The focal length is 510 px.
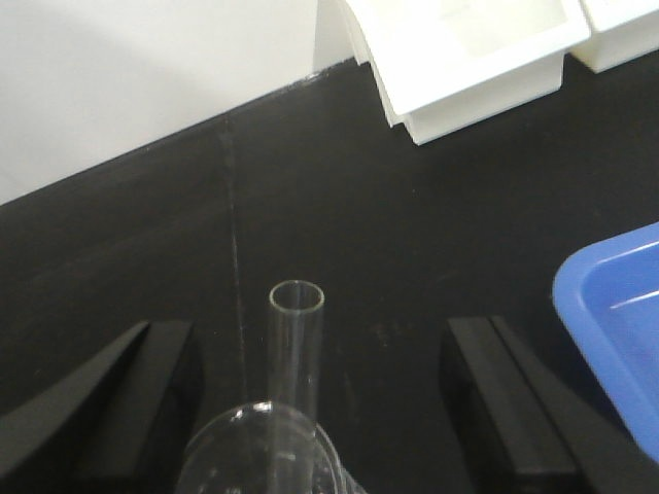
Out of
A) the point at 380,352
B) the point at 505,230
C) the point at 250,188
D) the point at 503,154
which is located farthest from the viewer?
the point at 250,188

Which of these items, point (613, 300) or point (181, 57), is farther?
point (181, 57)

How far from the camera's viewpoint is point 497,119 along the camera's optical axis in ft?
1.423

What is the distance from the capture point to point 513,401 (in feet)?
0.288

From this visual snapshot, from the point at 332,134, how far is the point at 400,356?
262 millimetres

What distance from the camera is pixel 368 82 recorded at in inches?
21.80

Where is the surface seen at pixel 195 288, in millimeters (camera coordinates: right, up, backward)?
(-103, -52, -427)

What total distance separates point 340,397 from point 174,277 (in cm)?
20.2

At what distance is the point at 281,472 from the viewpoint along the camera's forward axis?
0.683 feet

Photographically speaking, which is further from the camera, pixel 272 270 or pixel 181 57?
pixel 181 57

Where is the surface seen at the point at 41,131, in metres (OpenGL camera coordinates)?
(-0.324, 0.113, -0.603)

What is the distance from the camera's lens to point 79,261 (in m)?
0.515

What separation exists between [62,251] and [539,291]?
46.2cm

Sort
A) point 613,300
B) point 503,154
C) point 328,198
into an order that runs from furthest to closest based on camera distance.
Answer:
point 328,198, point 503,154, point 613,300

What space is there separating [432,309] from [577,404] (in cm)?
25.1

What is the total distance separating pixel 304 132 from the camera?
0.532 m

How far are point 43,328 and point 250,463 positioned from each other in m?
0.326

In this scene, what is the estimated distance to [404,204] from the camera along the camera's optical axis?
406 mm

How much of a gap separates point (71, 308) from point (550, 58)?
46.2 centimetres

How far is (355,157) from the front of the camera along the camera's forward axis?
18.54 inches

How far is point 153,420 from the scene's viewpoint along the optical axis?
85mm

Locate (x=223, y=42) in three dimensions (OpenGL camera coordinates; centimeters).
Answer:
(-10.5, 20.6, -57.1)

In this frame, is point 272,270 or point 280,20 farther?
point 280,20
